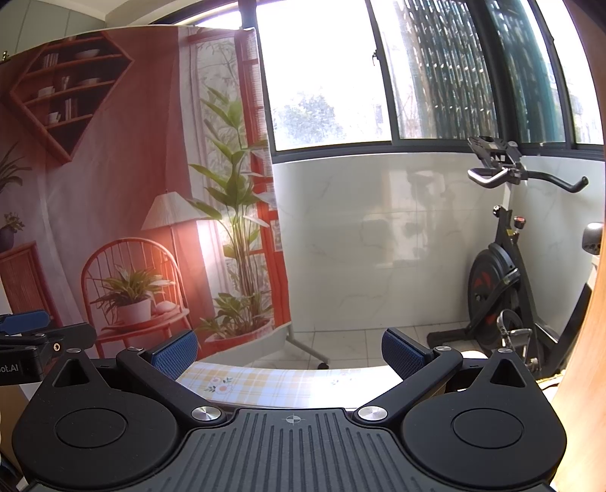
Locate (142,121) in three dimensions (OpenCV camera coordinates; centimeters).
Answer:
(-54.7, -53.2, 85.0)

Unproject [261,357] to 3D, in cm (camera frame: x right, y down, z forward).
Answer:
(-14.3, 46.5, 137.1)

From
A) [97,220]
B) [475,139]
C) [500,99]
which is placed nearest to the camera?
[97,220]

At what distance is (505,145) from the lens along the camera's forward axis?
899 mm

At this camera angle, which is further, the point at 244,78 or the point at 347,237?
the point at 347,237

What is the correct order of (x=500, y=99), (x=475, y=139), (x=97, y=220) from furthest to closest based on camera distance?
(x=500, y=99), (x=475, y=139), (x=97, y=220)

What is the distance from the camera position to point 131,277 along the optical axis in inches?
37.22

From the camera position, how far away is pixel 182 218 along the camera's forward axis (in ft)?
3.361

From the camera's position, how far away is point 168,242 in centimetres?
100.9

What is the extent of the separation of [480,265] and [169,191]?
1409 mm

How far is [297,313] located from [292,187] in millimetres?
707

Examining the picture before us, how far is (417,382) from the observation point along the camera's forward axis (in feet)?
0.224

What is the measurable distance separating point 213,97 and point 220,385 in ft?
3.471

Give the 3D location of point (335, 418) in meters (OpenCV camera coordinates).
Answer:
(0.010, 0.034, 0.056)

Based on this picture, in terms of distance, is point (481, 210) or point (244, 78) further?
point (481, 210)

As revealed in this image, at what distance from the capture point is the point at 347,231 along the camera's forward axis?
4.724ft

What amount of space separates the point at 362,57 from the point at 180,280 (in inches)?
58.33

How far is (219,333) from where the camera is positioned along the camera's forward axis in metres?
1.208

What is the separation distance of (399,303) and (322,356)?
1.827 feet

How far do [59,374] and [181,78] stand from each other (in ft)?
3.907

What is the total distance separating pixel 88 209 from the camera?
0.805 meters

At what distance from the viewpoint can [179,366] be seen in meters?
0.109
